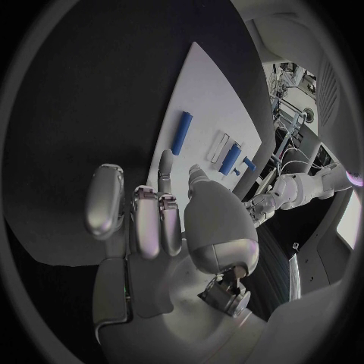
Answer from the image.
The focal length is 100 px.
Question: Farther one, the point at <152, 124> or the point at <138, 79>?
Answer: point at <152, 124>

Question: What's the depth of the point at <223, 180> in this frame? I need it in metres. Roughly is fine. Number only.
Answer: 0.29

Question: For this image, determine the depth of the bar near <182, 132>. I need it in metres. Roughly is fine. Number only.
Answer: 0.13

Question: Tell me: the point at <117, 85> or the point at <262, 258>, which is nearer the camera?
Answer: point at <117, 85>

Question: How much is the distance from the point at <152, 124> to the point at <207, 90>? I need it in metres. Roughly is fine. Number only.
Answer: 0.09

